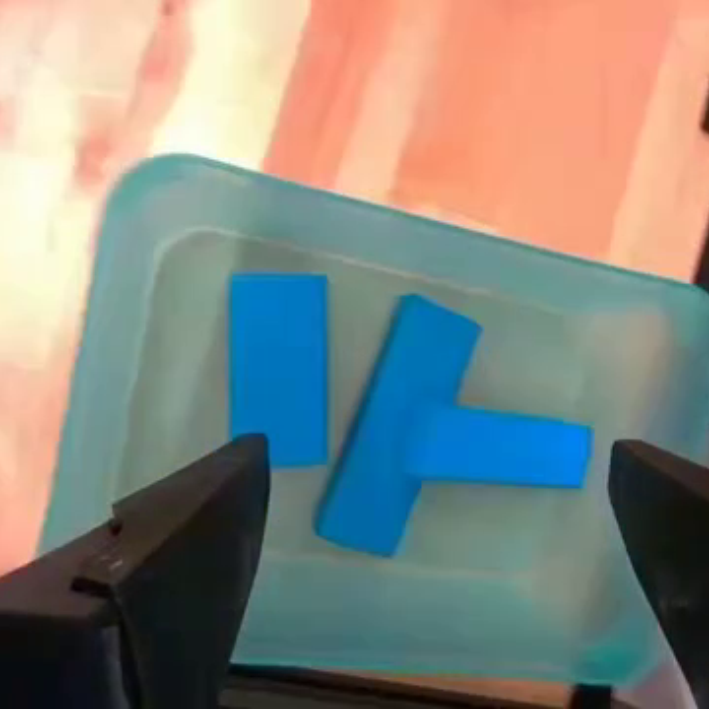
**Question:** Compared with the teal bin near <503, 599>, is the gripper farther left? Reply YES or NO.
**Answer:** YES

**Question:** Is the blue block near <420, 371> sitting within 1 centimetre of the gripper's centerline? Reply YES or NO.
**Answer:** NO

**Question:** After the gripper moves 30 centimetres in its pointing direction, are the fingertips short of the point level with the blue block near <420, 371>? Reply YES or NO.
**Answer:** NO

